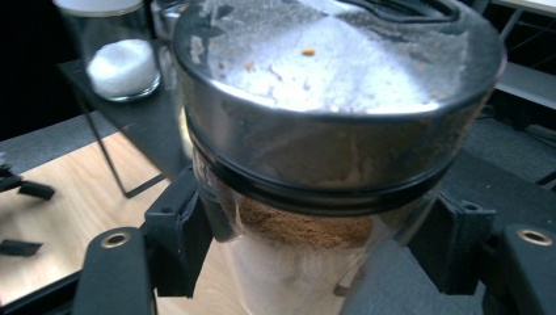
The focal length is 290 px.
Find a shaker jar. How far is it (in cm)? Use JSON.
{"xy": [105, 22], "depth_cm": 22.6}
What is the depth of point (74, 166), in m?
0.48
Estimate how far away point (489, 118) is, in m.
1.90
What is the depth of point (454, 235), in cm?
7.1
